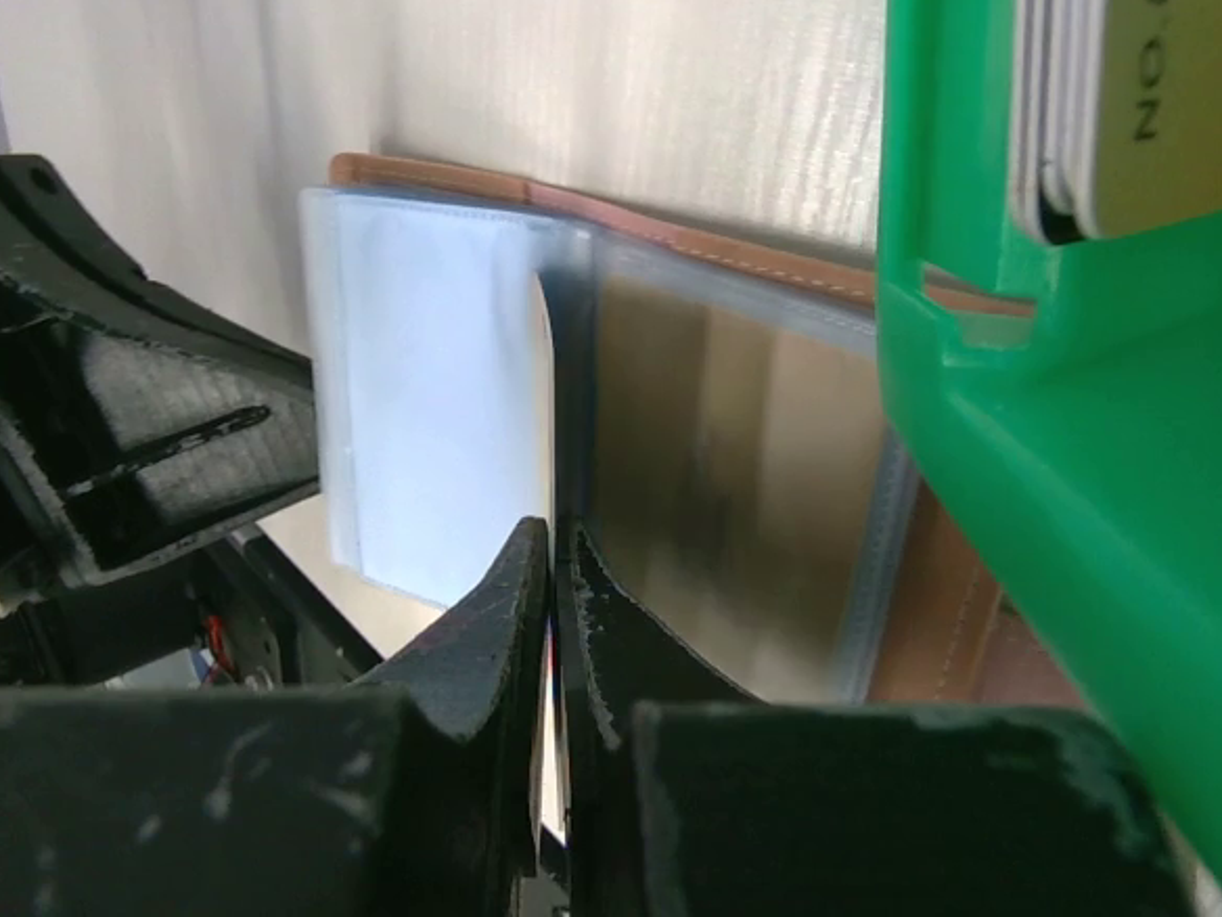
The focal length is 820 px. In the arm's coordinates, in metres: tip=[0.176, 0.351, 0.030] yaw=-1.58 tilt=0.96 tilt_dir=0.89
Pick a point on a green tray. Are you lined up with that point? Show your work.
Green tray: at (1101, 562)
Spot straight below the gripper: (625, 505)
Gap right in the picture ≈ 0.089 m
Gap up in the picture ≈ 0.041 m (measured parallel to the ground, though from here the point appears below the landing spot)
Picture right, in the arm's axes = (cos(yaw), sin(yaw)) = (cos(-1.58), sin(-1.58)) = (-0.009, -1.000)
Picture up, in the arm's axes = (-sin(yaw), cos(yaw)) = (1.000, -0.009)
Move = gap right × picture right + gap up × picture up = 0.089 × (-0.009, -1.000) + 0.041 × (1.000, -0.009) = (0.040, -0.089) m
Target = tip + move = (0.176, 0.351) + (0.040, -0.089) = (0.216, 0.262) m
Length of the move = √(0.040² + (-0.089)²) = 0.098 m
Lined up (within 0.02 m)? 0.098 ≥ 0.02, so no
